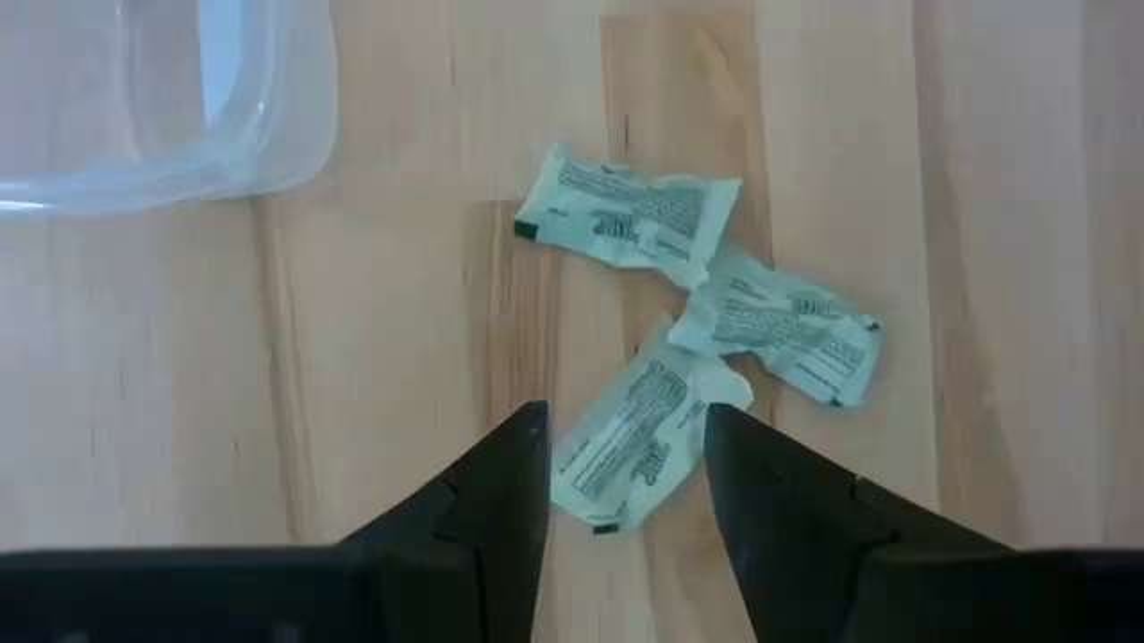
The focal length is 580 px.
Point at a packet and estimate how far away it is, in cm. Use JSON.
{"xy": [640, 222], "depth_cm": 15.4}
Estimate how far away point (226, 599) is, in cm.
3.6
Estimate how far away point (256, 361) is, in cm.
15.6
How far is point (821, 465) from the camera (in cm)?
7.9
